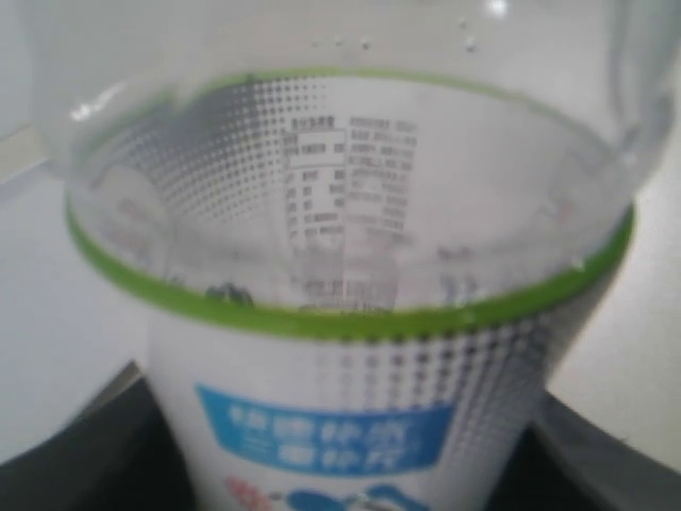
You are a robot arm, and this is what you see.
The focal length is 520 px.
### Estimate, in the real 3D scene, the distance from the point at (113, 297) to the point at (93, 36). (Unit: centimetres) Number only.
36.0

### Depth of the point at (81, 25) from the viewer (centimetres)? Number only.
51.1

### How far is the point at (81, 25) located from the point at (614, 88) (centimetres)? Number only.
48.1

### How much farther away does the point at (93, 36) sit than the point at (664, 201) (centimetres)? Number only.
22.7

### Work out how far the point at (614, 88) is from the camera's viewpoint. (Unit: centimetres) Number only.
40.9

